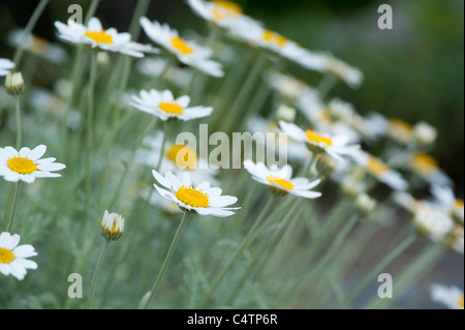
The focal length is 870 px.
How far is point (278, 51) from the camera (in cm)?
57.3
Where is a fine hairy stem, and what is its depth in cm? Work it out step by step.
Pixel: (240, 250)
Edges: (199, 307), (274, 196)
Size in the image = sqrt((274 - 199)^2 + (307 - 196)^2) = 134 px
Physical size ≈ 7.0 cm
Depth = focal length * physical size / size in the image = 870 * 7.0 / 134 = 45.4 cm
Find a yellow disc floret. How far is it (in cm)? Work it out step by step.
Pixel: (192, 197)
Edges: (176, 191), (208, 202)
Size in the image = sqrt((208 - 176)^2 + (202 - 191)^2) = 34 px
Physical size ≈ 1.6 cm
Depth = focal length * physical size / size in the image = 870 * 1.6 / 34 = 40.9 cm
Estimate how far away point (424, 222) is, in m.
0.550
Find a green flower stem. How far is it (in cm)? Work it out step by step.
Pixel: (90, 123)
Edges: (87, 198), (93, 53)
Size in the image = sqrt((93 - 87)^2 + (198 - 53)^2) = 145 px
Physical size ≈ 7.9 cm
Depth = focal length * physical size / size in the image = 870 * 7.9 / 145 = 47.4 cm
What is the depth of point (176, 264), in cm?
59.5
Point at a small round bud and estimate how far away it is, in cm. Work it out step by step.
Pixel: (112, 226)
Edges: (112, 213), (112, 240)
Size in the image = 240 - 213 = 27 px
Physical size ≈ 1.3 cm
Depth = focal length * physical size / size in the image = 870 * 1.3 / 27 = 41.9 cm
